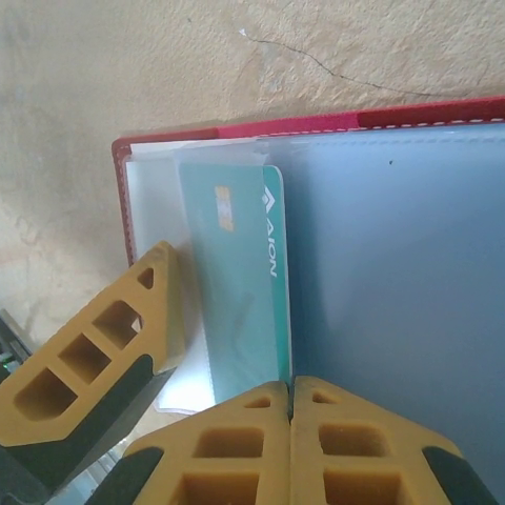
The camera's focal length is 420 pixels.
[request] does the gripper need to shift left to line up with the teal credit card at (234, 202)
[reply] yes
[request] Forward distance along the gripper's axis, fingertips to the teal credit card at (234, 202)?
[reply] 0.8 inches
